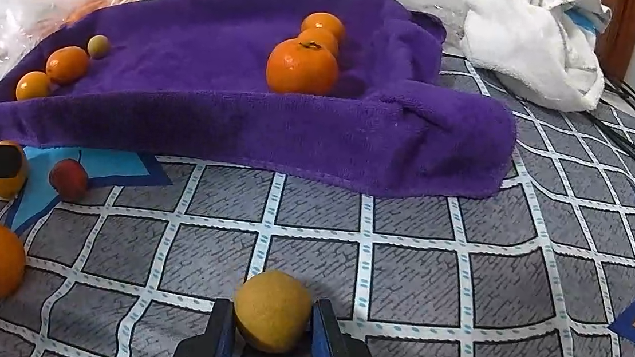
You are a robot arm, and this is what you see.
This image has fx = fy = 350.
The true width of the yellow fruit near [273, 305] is 2.6 centimeters.
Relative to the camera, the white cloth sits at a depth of 17.4 centimeters.
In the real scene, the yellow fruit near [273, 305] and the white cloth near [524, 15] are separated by 26.1 centimeters, point to point.
